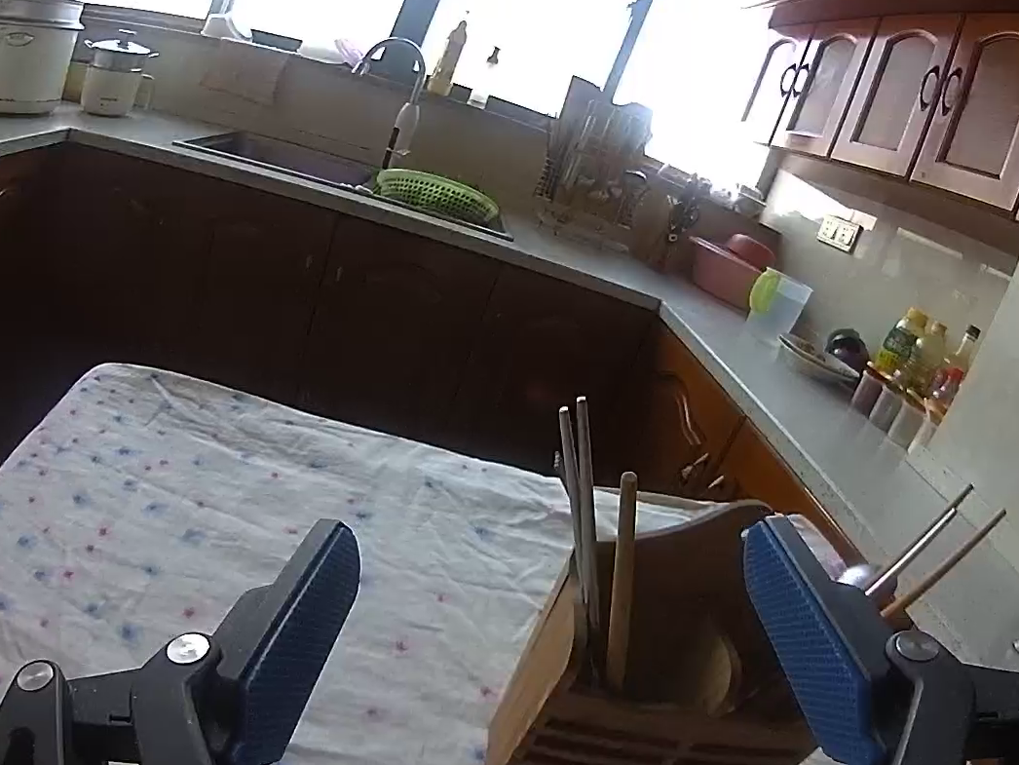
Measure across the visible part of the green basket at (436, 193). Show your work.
Real size: about 32.6 cm
Edges: (375, 177), (499, 212)
Size in pixels = sqrt((499 - 375)^2 + (212 - 177)^2) = 129 px
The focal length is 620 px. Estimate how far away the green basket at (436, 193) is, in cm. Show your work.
Distance = focal length * real size / size in pixels = 620 * 32.6 / 129 = 156.7 cm
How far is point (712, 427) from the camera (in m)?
1.149
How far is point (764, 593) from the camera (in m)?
0.105
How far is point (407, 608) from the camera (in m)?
0.370
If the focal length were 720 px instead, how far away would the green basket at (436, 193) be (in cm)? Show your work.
Distance = focal length * real size / size in pixels = 720 * 32.6 / 129 = 182.0 cm
